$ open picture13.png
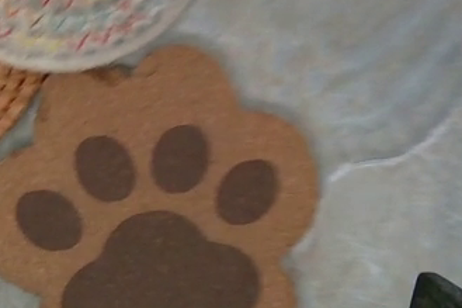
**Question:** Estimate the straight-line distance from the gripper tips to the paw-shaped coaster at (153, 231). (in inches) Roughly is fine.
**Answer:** about 4 in

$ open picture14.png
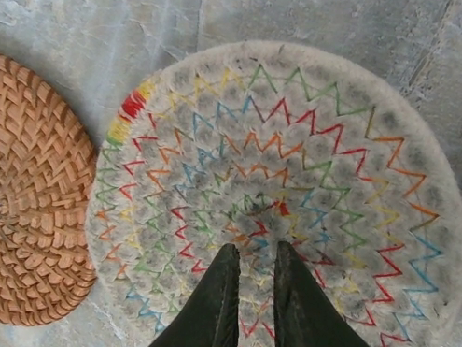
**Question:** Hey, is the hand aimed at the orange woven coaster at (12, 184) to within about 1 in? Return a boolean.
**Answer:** false

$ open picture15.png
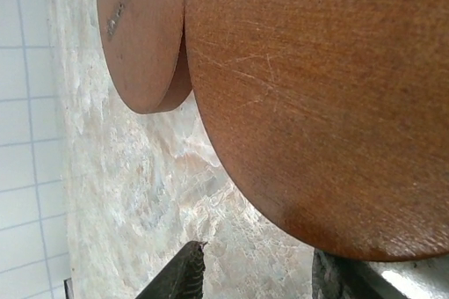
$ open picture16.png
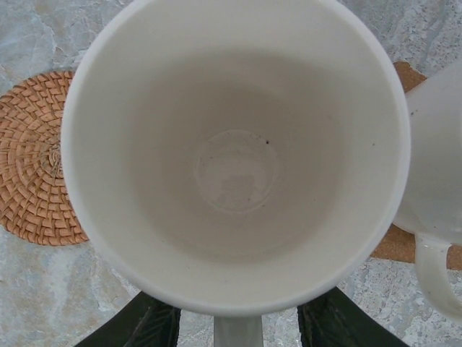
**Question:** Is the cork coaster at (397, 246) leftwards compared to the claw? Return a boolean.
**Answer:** false

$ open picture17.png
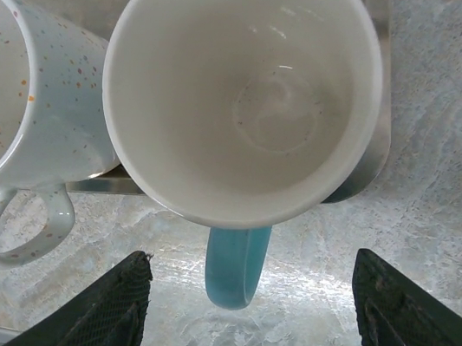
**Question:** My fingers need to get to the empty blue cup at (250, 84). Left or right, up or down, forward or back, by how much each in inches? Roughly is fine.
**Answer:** 0 in left, then 1 in up, then 5 in forward

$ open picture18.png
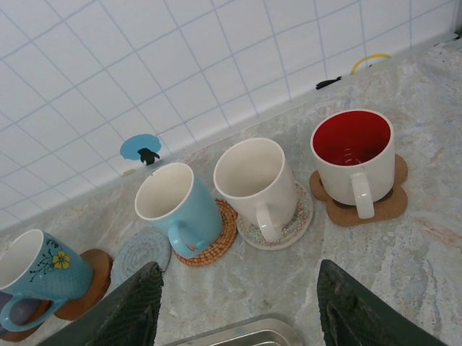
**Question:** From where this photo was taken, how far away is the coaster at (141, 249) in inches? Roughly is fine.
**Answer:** about 17 in

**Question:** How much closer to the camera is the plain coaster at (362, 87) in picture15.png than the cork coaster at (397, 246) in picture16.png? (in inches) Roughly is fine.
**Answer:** 4 in

